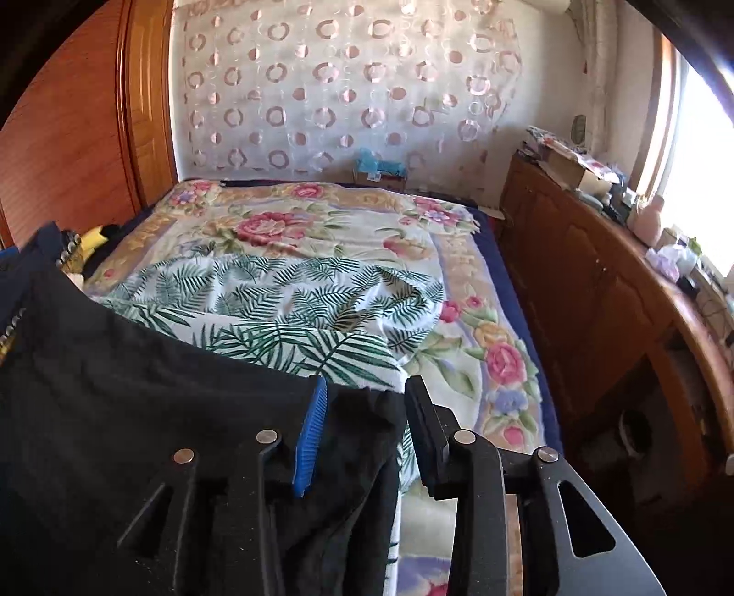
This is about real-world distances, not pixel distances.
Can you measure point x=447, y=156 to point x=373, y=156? 18.6 inches
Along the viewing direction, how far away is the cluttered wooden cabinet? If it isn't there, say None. 33.0 inches
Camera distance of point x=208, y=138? 59.5 inches
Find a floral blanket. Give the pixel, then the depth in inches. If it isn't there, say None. x=285, y=225, 36.3 inches
